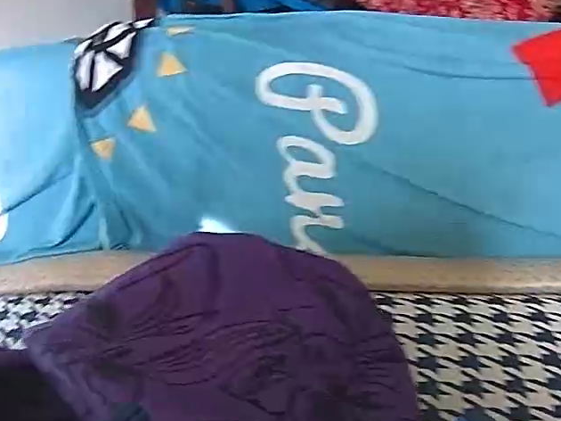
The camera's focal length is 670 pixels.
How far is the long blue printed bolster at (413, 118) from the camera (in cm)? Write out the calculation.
Real size ≈ 17.5 cm
Edges: (411, 16), (416, 256)
Size in the image = √((416 - 411)² + (256 - 16)²) = 240 px
Distance from the camera = focal length · real size / size in the image = 670 · 17.5 / 240 = 48.9 cm
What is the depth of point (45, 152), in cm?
48.5
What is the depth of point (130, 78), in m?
0.469
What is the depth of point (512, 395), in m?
0.348
